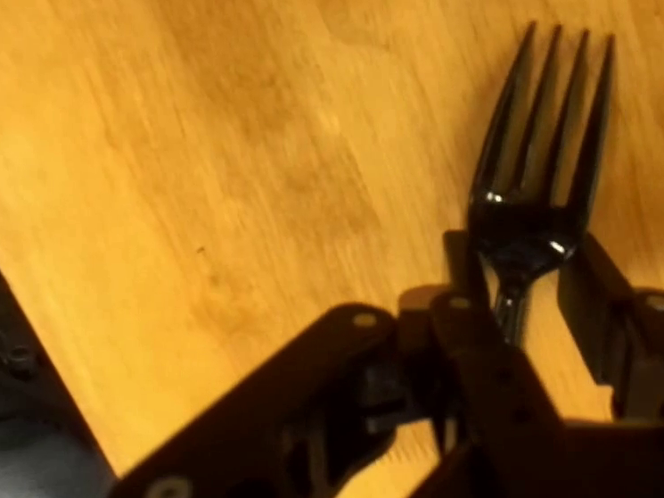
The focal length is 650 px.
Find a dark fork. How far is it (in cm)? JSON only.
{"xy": [525, 229], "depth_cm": 15.1}
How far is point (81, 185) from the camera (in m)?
0.21
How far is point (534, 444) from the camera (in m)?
0.08
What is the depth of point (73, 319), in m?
0.23
